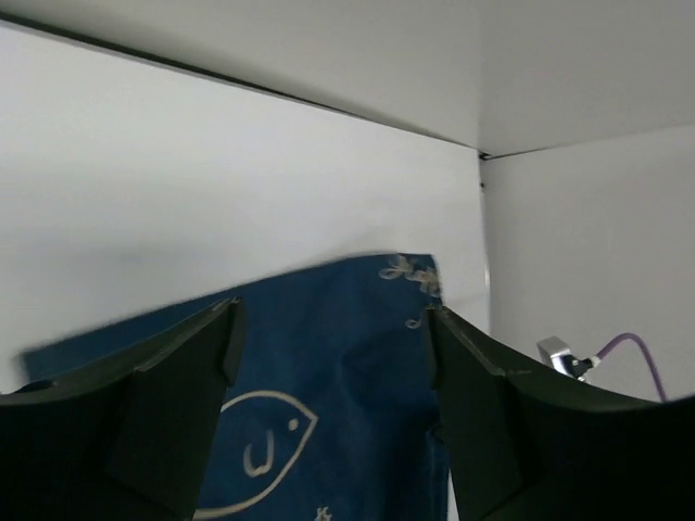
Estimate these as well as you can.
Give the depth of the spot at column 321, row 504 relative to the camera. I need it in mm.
About 513 mm.

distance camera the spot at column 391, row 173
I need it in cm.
About 63.5 cm.

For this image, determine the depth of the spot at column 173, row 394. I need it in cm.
About 10.1 cm.

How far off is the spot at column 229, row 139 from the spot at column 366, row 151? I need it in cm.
About 21.8 cm.

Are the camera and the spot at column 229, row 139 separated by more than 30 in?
No.

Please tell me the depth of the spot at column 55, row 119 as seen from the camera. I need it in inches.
About 13.0 in.

